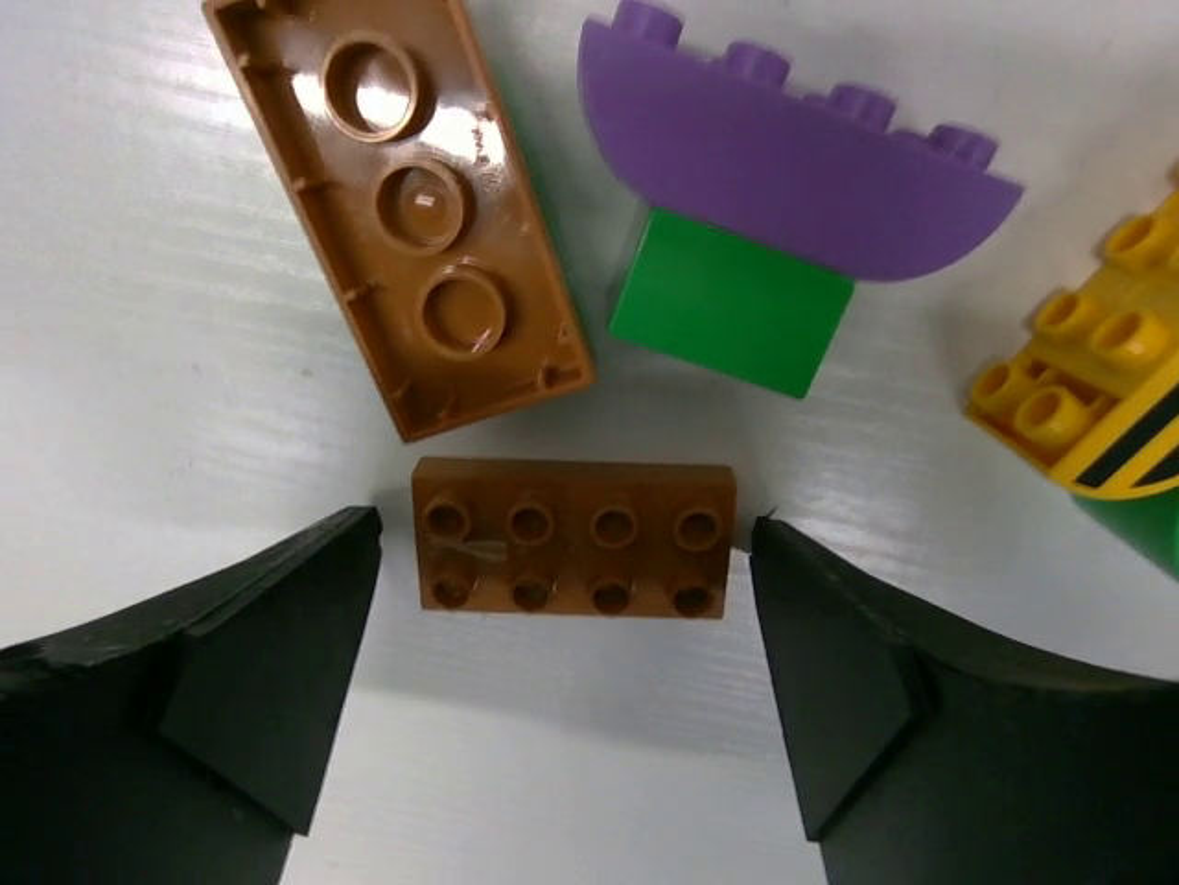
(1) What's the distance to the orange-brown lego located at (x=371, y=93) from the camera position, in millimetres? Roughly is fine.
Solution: 98 mm
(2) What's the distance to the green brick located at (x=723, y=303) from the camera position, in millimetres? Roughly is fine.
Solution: 104 mm
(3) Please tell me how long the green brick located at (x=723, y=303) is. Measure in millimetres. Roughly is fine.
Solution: 31 mm
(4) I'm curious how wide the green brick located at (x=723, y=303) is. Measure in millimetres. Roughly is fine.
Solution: 18 mm
